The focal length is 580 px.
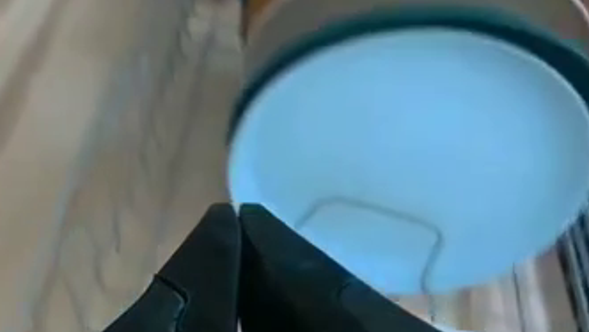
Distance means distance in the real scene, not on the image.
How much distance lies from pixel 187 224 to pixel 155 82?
11.9 centimetres

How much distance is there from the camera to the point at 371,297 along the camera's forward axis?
7.3 cm

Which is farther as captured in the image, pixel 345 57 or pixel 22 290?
pixel 22 290

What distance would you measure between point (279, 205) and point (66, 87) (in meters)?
0.184

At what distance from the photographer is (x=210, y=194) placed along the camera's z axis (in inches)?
14.88

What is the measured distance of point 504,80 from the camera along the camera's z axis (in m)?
0.271

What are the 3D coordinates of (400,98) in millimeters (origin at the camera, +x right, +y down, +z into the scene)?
(48, -32, 279)

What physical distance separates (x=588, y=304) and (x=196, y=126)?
292 millimetres

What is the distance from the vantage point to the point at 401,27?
0.251m

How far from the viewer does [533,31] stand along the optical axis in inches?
9.82

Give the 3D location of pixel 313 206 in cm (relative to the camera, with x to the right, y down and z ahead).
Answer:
(0.9, 2.2, 32.0)

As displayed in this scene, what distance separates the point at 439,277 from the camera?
34.2 cm

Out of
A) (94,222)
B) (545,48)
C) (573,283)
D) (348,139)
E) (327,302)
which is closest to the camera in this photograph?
(327,302)

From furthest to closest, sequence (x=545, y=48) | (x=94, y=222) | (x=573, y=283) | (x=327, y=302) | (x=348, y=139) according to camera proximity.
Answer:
1. (x=573, y=283)
2. (x=94, y=222)
3. (x=348, y=139)
4. (x=545, y=48)
5. (x=327, y=302)

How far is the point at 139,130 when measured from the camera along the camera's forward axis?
0.388 m

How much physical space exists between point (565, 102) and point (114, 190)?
25.2 centimetres

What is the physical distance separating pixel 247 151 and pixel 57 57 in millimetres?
196

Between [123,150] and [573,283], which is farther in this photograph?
[573,283]

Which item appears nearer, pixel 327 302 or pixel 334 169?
pixel 327 302

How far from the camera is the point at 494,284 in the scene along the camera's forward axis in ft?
1.367

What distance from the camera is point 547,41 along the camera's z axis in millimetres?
252

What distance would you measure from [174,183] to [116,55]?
0.391 ft

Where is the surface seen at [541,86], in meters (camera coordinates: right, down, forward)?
(0.107, -0.036, 0.271)
